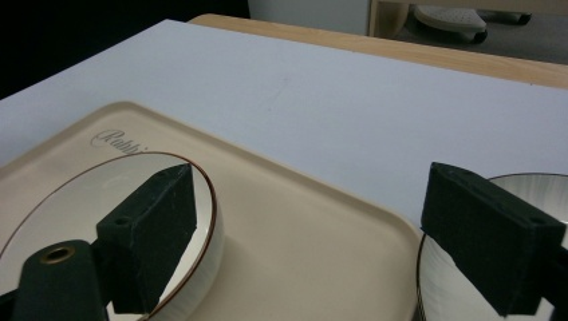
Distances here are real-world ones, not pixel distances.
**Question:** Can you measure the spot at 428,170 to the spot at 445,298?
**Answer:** 4.4 inches

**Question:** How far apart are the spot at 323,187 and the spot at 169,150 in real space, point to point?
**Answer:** 6.4 inches

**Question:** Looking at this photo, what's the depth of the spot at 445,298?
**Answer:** 6.2 inches

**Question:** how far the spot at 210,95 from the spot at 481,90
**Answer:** 11.9 inches

